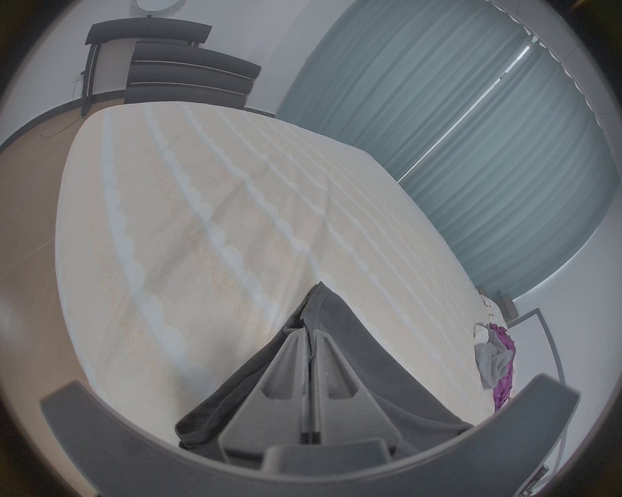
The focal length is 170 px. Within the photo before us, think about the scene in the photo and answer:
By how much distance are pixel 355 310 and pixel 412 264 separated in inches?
10.08

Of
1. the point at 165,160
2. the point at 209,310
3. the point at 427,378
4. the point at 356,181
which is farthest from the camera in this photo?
the point at 356,181

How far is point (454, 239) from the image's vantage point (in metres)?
1.229

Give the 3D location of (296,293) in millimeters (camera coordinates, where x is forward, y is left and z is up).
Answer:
(159, 13, -44)

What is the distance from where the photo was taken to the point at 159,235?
0.109 m

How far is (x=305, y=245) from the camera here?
202 millimetres

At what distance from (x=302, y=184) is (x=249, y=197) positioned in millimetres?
116

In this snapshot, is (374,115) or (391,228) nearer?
(391,228)

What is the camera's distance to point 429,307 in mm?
298

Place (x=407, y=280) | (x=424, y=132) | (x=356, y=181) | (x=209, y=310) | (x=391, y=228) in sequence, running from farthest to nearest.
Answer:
1. (x=424, y=132)
2. (x=356, y=181)
3. (x=391, y=228)
4. (x=407, y=280)
5. (x=209, y=310)

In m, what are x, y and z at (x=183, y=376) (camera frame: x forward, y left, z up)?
(0.074, 0.081, -0.081)

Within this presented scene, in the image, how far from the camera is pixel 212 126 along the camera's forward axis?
24.1cm

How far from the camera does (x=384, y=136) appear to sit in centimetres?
124.9

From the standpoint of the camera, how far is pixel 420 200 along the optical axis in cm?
129.4

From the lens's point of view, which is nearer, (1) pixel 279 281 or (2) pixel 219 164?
(1) pixel 279 281

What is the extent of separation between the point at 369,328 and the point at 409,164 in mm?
1550

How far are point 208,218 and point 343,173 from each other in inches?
15.89

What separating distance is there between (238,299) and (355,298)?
0.445 feet

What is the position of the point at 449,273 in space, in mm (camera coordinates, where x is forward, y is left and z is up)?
(571, -575, -104)

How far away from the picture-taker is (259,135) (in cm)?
31.3

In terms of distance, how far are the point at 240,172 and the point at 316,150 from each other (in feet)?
1.050

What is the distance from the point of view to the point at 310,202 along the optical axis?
25.9 centimetres
